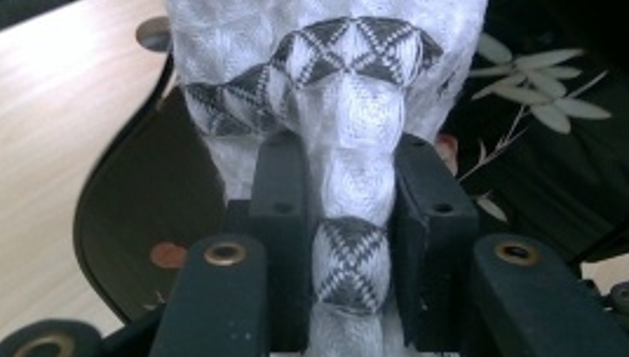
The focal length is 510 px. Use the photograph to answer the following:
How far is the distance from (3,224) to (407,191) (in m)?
0.32

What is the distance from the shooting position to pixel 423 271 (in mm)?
71

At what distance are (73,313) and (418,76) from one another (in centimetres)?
27.5

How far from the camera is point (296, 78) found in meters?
0.08

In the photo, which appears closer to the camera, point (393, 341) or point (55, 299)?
point (393, 341)

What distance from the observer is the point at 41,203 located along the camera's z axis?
329 millimetres

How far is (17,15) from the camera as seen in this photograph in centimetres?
128.4

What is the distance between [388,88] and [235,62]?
0.03 m

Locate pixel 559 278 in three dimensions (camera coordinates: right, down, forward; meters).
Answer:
(0.027, 0.011, 0.058)

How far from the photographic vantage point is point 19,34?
1.350 ft

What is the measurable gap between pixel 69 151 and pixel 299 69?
32.1 cm

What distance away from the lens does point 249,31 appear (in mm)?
89

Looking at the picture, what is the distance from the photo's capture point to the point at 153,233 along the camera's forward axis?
188mm

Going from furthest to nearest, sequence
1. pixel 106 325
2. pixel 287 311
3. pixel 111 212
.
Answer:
pixel 106 325 > pixel 111 212 > pixel 287 311

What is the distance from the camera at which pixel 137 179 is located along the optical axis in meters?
0.17

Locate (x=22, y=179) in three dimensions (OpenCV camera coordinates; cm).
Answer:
(-19.7, 0.1, 33.6)

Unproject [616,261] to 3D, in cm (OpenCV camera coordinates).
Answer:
(21.4, 5.9, 37.4)

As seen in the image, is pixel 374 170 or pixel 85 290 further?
pixel 85 290

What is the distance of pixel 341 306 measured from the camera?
7.6 centimetres

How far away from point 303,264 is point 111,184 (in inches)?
4.60

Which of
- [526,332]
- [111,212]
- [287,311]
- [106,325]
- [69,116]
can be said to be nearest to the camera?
[526,332]

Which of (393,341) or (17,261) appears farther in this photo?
(17,261)

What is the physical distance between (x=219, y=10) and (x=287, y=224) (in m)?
0.04
